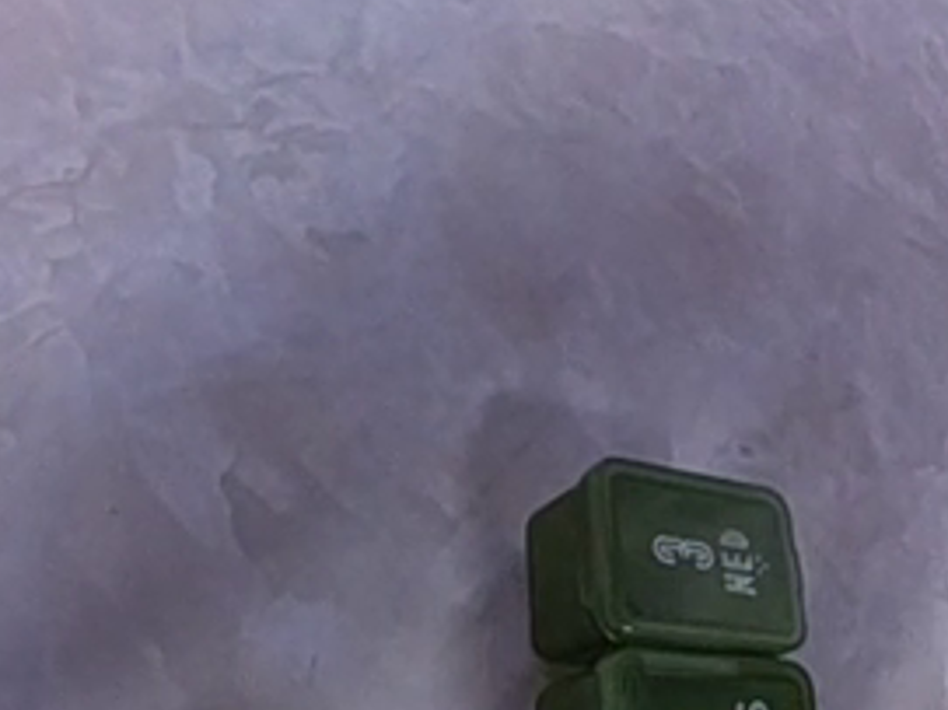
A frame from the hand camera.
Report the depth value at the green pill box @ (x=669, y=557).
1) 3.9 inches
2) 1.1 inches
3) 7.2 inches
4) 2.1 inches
3)
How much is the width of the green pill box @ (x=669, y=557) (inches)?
1.1 inches
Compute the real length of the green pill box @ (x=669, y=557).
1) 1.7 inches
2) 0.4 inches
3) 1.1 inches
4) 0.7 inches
1)
